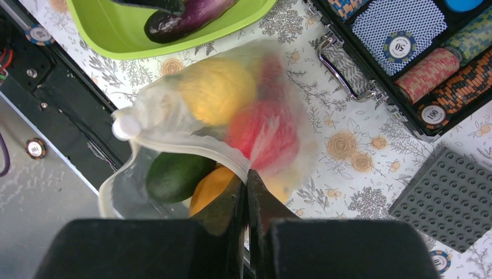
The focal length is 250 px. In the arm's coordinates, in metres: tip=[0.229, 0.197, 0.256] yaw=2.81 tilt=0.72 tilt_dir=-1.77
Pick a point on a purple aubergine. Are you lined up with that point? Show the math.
Purple aubergine: at (168, 27)
Where the gripper would land if lowered vertically: (267, 128)
Offset right in the picture: about -0.136 m
Offset up in the picture: about 0.144 m
Picture right, in the arm's axes = (cos(yaw), sin(yaw)) = (cos(2.81), sin(2.81)) = (-0.946, 0.326)
Picture up, in the arm's axes = (-sin(yaw), cos(yaw)) = (-0.326, -0.946)
Move = offset right * picture right + offset up * picture up = -0.136 * (-0.946, 0.326) + 0.144 * (-0.326, -0.946) = (0.082, -0.181) m
New position = tip + move = (0.229, 0.197) + (0.082, -0.181) = (0.311, 0.016) m
Distance to move = sqrt(0.082^2 + (-0.181)^2) = 0.199 m
Lined up (within 0.02 m)? 0.199 >= 0.02, so no
